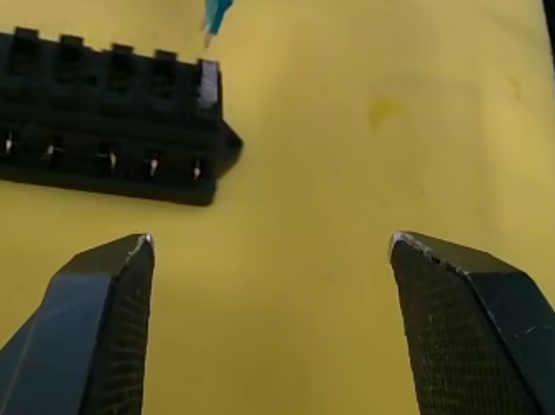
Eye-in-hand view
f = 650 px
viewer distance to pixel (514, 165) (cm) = 28.3
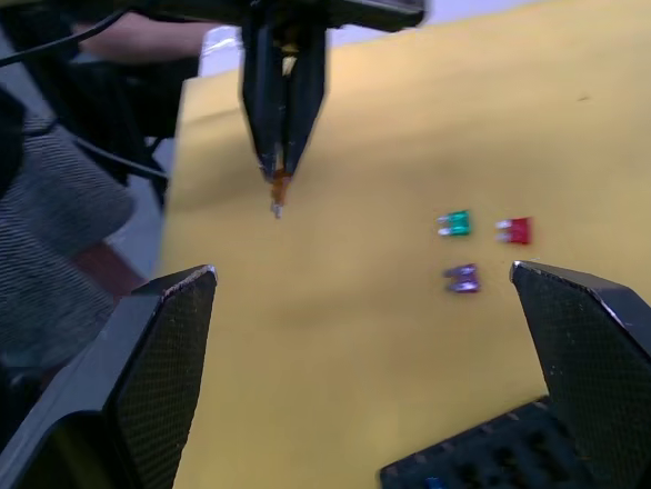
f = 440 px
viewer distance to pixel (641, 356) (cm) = 6.3
